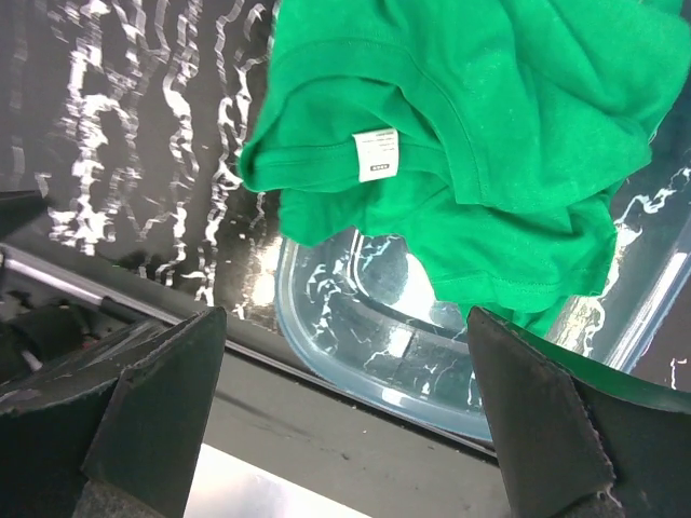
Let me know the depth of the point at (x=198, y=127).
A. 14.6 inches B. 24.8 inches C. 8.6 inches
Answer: A
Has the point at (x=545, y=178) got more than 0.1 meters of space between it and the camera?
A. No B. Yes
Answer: B
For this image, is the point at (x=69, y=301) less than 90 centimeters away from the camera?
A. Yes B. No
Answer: A
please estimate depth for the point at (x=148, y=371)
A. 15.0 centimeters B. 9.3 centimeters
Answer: B
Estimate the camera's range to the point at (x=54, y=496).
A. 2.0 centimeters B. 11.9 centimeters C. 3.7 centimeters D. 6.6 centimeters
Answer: D
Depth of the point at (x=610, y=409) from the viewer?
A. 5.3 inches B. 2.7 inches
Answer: B
